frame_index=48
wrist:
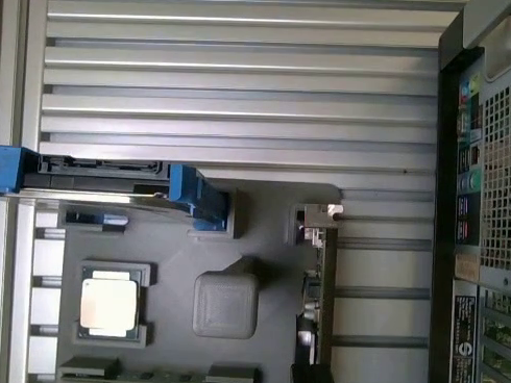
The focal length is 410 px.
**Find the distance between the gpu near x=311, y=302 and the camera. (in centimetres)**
24.8 cm.

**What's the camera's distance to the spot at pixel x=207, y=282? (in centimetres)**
18.6 cm.

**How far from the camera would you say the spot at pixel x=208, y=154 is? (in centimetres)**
34.3 cm.

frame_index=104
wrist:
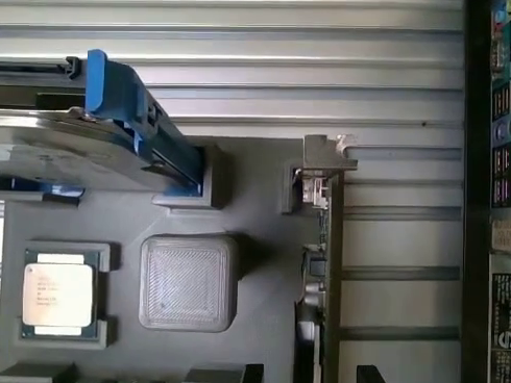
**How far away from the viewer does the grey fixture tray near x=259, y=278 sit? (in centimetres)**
25.9 cm.

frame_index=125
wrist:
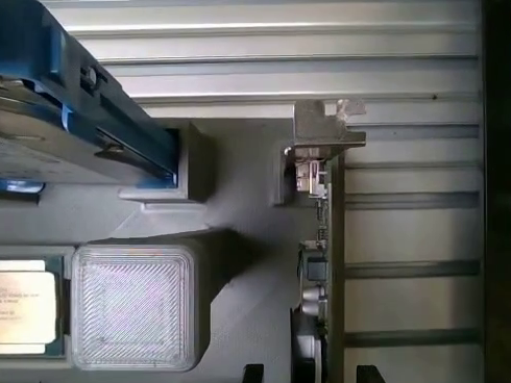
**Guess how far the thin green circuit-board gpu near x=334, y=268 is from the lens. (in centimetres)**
14.9 cm.

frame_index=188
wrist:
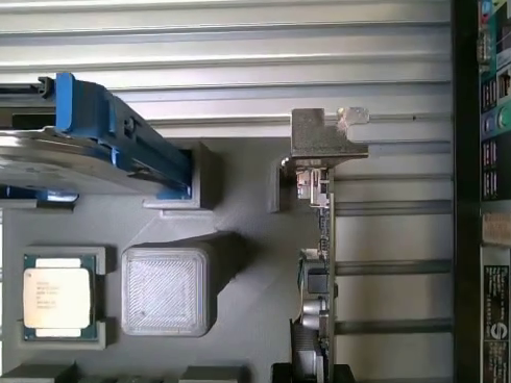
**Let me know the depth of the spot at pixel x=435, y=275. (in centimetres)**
26.1 cm.

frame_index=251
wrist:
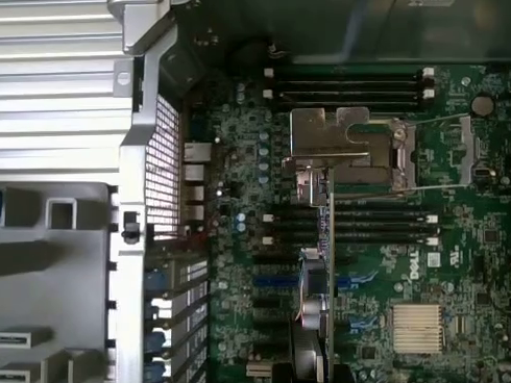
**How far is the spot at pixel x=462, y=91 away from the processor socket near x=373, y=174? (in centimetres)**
11.6 cm.

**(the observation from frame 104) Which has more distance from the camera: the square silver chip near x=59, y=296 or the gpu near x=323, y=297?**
The square silver chip.

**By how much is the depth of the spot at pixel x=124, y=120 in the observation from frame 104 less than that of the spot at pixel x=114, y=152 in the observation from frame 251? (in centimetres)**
31.9 cm.

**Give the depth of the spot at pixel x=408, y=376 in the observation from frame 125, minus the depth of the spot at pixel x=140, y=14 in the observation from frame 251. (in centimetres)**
-4.0 cm.

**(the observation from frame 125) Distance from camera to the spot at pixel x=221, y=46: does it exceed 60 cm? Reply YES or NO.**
NO.

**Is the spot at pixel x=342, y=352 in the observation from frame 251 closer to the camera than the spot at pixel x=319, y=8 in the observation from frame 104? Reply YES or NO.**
NO.

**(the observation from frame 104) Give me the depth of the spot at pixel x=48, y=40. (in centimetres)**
28.9 cm.

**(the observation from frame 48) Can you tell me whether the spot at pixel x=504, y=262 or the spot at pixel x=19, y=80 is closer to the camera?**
The spot at pixel x=504, y=262.

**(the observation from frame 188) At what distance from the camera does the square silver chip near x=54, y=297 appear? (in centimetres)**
25.6 cm.

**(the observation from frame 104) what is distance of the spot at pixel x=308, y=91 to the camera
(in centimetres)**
27.6 cm.

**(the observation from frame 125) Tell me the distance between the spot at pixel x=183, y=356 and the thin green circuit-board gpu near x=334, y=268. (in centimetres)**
7.7 cm.

